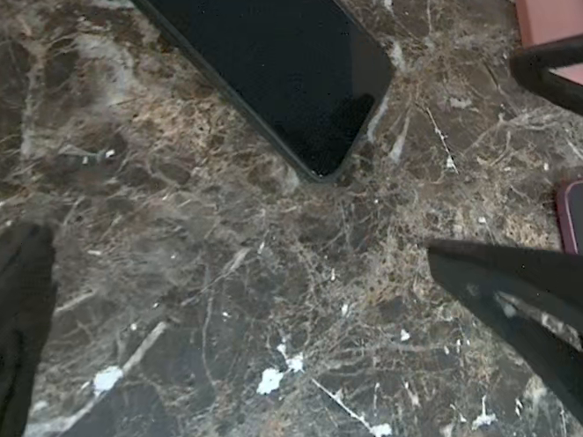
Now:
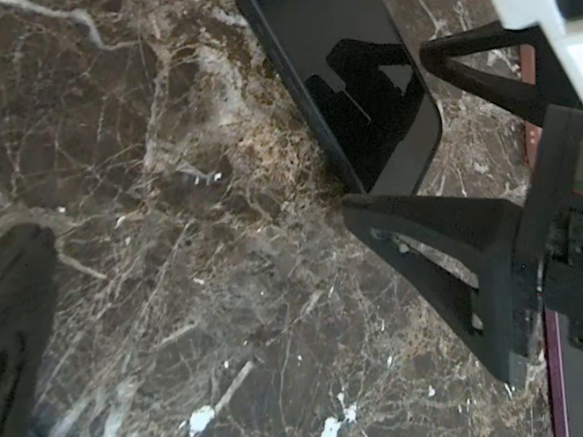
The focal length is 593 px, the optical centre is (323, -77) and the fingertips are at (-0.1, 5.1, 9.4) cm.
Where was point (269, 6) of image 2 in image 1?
out of view
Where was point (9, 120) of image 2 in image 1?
out of view
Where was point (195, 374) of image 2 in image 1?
[97, 338]
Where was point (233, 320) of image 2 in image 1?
[139, 285]
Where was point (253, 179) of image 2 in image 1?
[153, 150]
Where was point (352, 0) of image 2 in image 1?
out of view
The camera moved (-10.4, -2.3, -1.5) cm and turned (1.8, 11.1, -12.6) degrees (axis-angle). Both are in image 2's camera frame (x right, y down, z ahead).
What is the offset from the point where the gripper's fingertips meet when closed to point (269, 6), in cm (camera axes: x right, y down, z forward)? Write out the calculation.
In image 1: out of view, so can't triangulate
Estimated depth: about 25.4 cm
Right of the camera: about -2.3 cm
Down from the camera: about 3.3 cm
Offset = (right, down, depth) - fingertips = (-2.3, 3.3, 25.4) - (-0.1, 5.1, 9.4) = (-2.2, -1.8, 16.0) cm
If I closed now, would that point be between the fingertips? no
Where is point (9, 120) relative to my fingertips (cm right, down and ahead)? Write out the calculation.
In image 1: out of view, so can't triangulate
Estimated depth: about 17.9 cm
Right of the camera: about -9.5 cm
Down from the camera: about 5.6 cm
Offset = (right, down, depth) - fingertips = (-9.5, 5.6, 17.9) - (-0.1, 5.1, 9.4) = (-9.4, 0.5, 8.5) cm
If I closed now, would that point be between the fingertips? no
